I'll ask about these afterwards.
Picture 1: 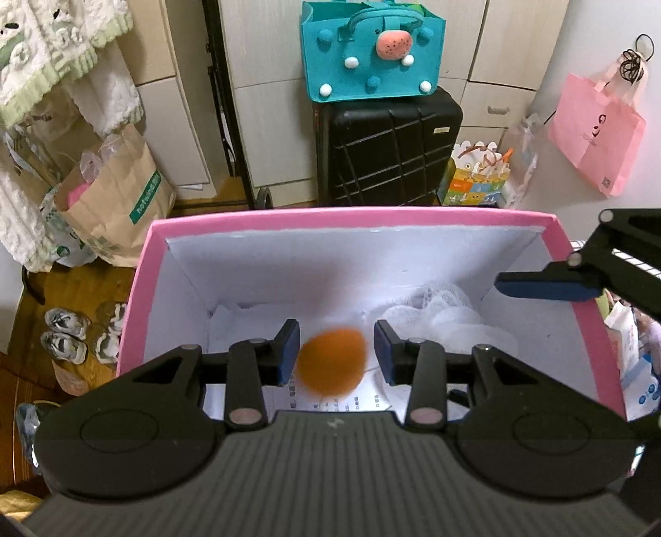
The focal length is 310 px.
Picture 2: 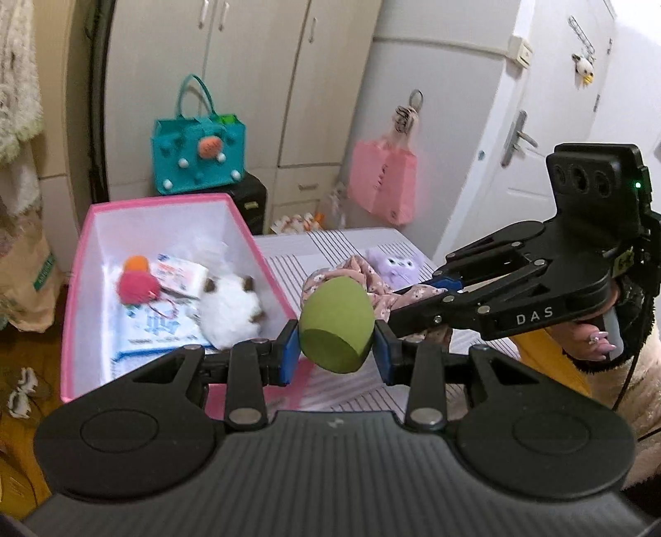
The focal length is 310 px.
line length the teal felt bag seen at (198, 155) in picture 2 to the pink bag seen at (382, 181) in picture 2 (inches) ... 25.7
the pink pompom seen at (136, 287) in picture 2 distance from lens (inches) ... 12.0
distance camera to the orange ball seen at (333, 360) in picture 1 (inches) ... 5.6
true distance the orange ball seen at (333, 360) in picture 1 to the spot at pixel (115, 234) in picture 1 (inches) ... 29.7
